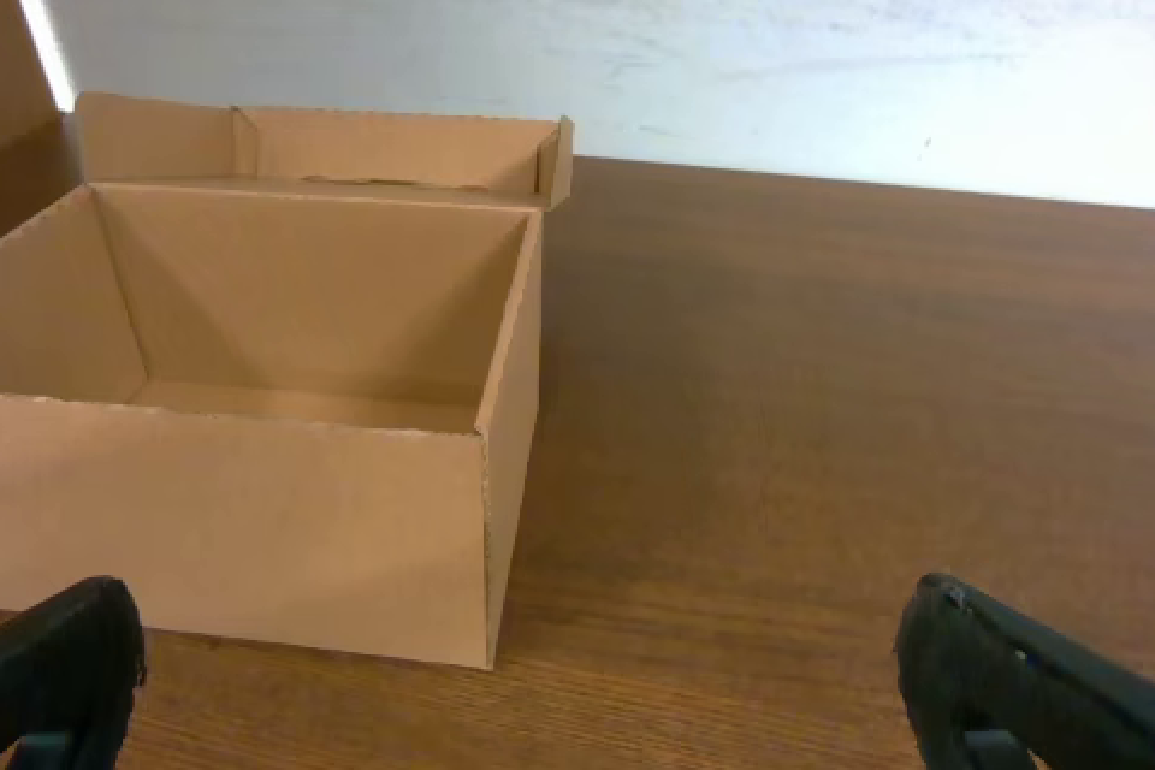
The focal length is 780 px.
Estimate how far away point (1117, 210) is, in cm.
53.8
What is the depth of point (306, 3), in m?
0.598
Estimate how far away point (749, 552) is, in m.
0.292
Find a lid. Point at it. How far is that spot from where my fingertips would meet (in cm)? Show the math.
Where the fingertips would meet: at (522, 615), depth ~ 9.5 cm
Lid: at (150, 140), depth ~ 36.9 cm
Forward = object depth - fingertip depth = 36.9 - 9.5 = 27.4 cm
Right of the fingertips ~ -17.9 cm
Down from the fingertips ~ -12.8 cm
Distance = sqrt(forward**2 + right**2 + down**2) = sqrt(27.4**2 + (-17.9)**2 + (-12.8)**2) = 35.1 cm
